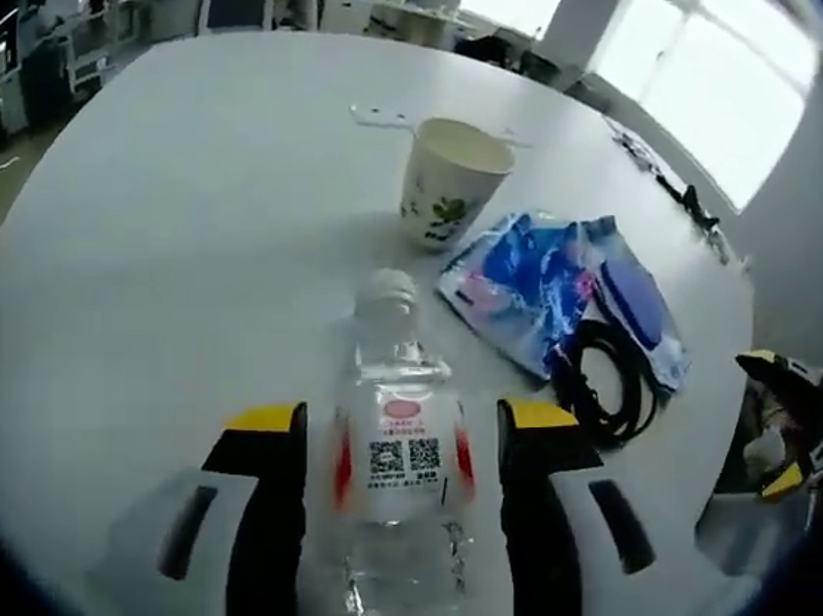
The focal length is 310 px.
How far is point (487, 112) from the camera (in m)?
0.474
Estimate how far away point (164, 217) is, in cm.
18.7
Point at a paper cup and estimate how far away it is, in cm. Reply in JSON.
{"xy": [457, 165], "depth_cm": 16.8}
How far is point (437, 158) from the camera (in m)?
0.169
